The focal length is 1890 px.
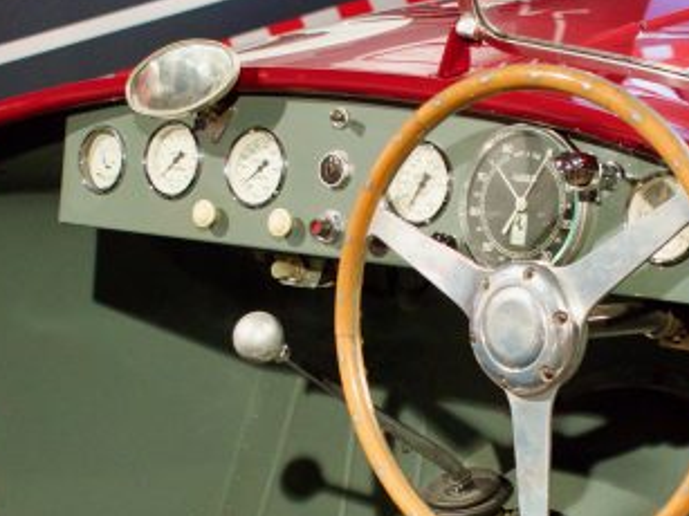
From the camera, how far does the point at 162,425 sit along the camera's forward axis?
3.40m

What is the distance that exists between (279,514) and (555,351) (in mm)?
1513

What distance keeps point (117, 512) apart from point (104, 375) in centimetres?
25

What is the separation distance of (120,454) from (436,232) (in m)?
1.17

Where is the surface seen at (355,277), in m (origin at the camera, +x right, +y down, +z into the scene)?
(0.01, 0.02, 2.19)

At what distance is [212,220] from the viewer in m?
2.70

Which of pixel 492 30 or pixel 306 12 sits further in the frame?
pixel 306 12

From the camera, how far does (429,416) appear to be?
10.6 feet

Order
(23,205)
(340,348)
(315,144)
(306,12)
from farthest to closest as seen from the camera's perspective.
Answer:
1. (306,12)
2. (23,205)
3. (315,144)
4. (340,348)

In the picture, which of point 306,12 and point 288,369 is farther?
point 306,12

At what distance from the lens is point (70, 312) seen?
10.6 feet

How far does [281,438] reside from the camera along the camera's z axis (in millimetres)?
3468

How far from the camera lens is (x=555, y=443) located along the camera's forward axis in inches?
115

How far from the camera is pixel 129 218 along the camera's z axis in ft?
9.19

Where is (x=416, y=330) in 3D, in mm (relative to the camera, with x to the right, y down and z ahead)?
(124, 125, 3252)

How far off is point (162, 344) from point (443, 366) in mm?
504

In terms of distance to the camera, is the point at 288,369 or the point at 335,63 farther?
the point at 288,369

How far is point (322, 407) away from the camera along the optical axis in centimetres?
342

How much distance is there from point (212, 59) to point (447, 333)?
2.45 feet

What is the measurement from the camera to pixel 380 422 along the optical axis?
7.96 ft

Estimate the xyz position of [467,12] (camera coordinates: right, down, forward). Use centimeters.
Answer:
(16, -32, 251)

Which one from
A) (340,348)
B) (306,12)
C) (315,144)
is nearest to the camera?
(340,348)

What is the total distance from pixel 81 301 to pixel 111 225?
451 mm
